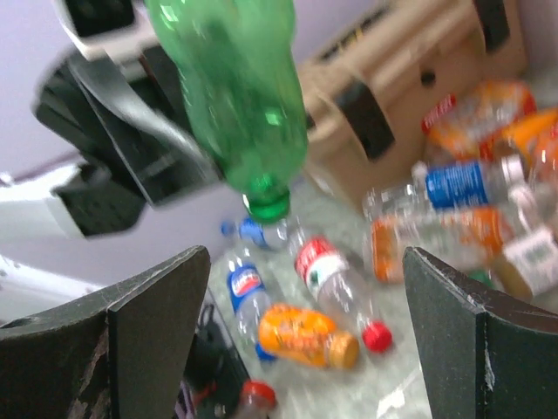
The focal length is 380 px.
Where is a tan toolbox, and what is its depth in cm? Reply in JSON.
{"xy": [425, 47], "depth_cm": 52.3}
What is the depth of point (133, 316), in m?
0.090
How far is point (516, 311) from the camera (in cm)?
8.2
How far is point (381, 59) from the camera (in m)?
0.526
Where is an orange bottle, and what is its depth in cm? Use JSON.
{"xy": [299, 335], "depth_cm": 43.9}
